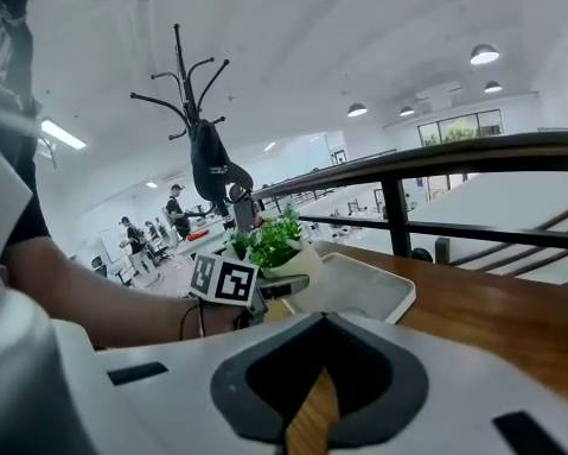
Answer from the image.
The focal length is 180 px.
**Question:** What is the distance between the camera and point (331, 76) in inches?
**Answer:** 133.4in

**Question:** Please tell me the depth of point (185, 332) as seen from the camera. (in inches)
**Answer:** 9.6in

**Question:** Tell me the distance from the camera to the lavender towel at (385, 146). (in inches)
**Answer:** Not in frame

